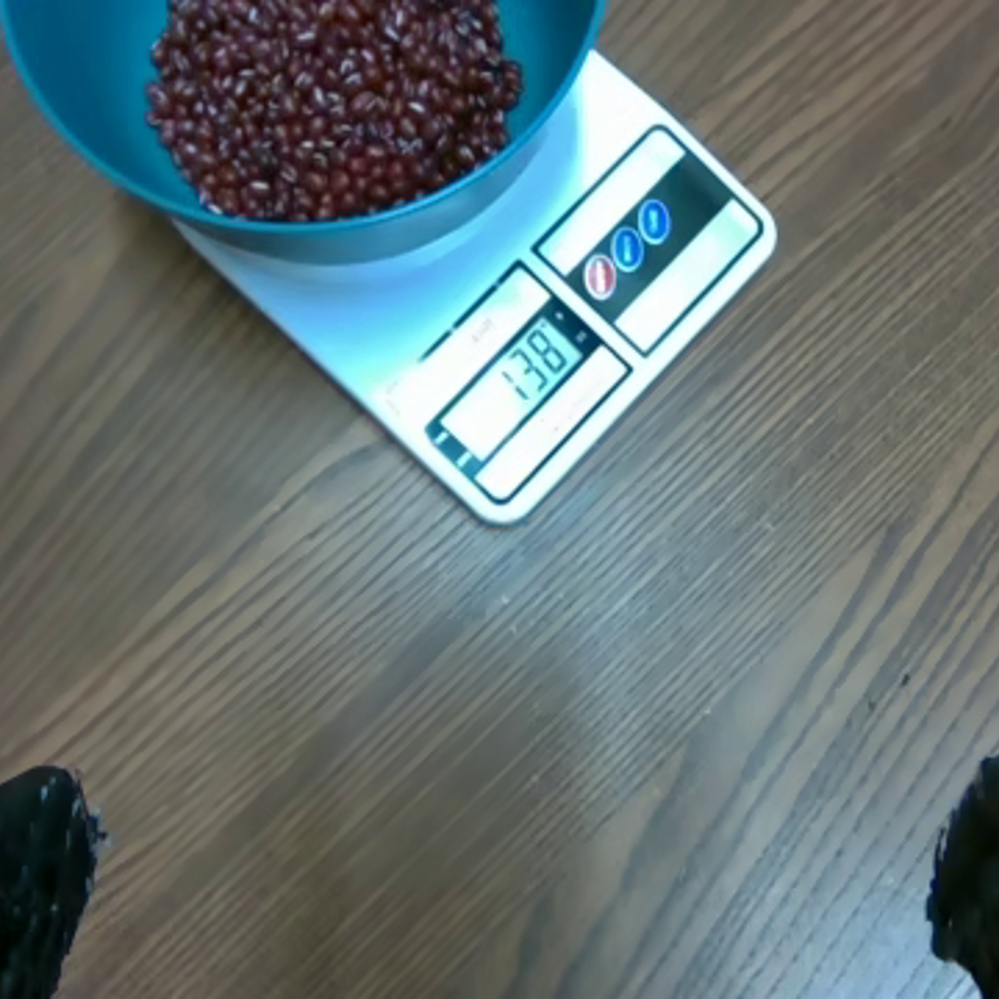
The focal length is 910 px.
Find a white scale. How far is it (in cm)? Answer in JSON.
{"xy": [500, 334], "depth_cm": 31.3}
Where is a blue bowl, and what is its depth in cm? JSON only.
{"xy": [67, 65], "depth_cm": 25.6}
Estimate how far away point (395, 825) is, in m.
0.307
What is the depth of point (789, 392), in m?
0.333
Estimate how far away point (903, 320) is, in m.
0.338
